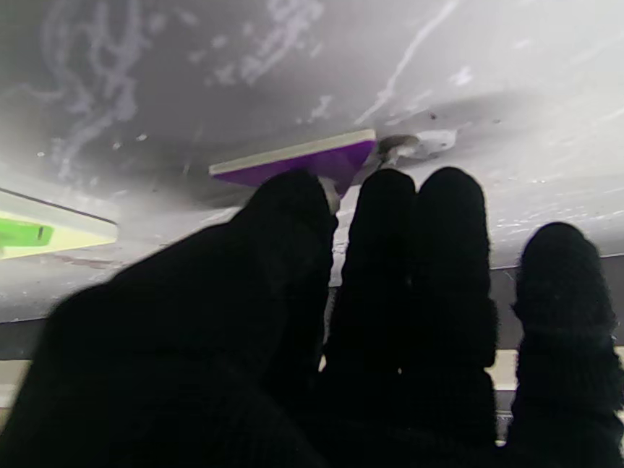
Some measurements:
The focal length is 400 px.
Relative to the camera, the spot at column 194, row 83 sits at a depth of 7.3cm.
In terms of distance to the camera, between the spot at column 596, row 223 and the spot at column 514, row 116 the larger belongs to the spot at column 596, row 223.
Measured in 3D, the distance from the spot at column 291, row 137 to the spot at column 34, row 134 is 5.6cm.
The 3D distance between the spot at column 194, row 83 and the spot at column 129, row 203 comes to 7.3cm.
